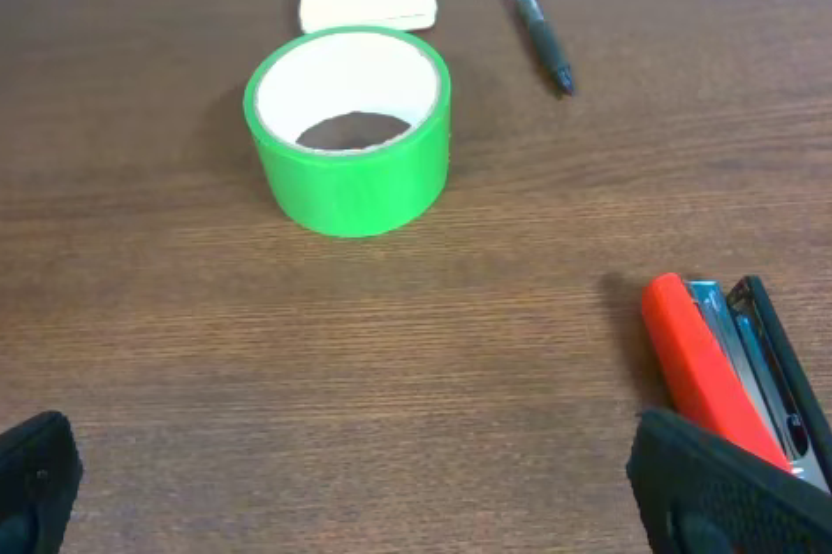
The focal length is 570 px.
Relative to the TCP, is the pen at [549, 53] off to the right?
yep
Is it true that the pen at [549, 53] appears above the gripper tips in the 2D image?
yep
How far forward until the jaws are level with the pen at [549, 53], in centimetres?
25.3 cm
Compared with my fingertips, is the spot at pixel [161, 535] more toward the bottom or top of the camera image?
bottom
